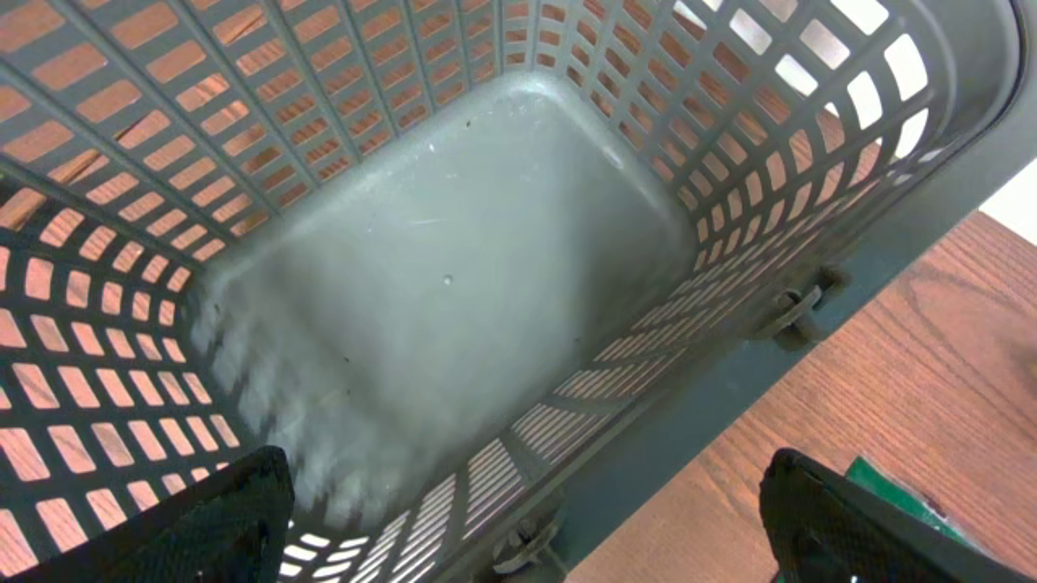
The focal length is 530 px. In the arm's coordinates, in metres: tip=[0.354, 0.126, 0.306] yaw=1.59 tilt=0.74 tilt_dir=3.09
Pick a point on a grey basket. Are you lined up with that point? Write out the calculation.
Grey basket: pixel (430, 326)
Spot straight below the gripper: (495, 454)
Offset right in the picture ≈ -0.050 m
Offset up in the picture ≈ 0.091 m
Picture right, in the arm's axes = (cos(yaw), sin(yaw)) = (cos(1.59), sin(1.59)) = (-0.019, 1.000)
Picture up, in the arm's axes = (-sin(yaw), cos(yaw)) = (-1.000, -0.019)
Move = offset right · picture right + offset up · picture up = -0.050 · (-0.019, 1.000) + 0.091 · (-1.000, -0.019) = (-0.090, -0.052) m
Goal = tip + move = (0.354, 0.126) + (-0.090, -0.052) = (0.264, 0.074) m
Length of the move = √((-0.090)² + (-0.052)²) = 0.104 m
Lined up (within 0.02 m)? 0.104 ≥ 0.02, so no
